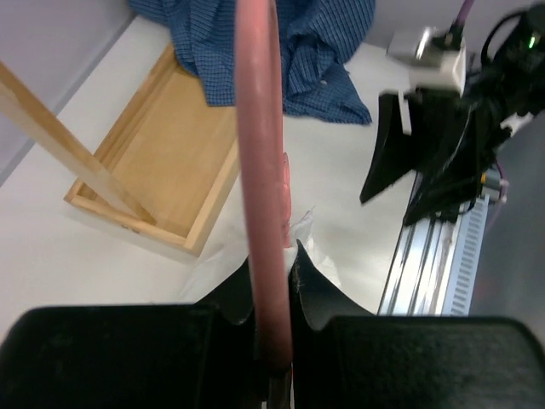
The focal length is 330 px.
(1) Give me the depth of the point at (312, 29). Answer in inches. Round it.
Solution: 22 inches.
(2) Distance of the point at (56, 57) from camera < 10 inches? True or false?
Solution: False.
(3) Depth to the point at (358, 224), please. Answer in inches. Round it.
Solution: 23 inches.
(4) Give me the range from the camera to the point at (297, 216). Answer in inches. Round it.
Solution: 23 inches.
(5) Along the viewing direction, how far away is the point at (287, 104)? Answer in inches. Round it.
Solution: 26 inches.
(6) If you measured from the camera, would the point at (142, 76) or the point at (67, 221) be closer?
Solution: The point at (67, 221).
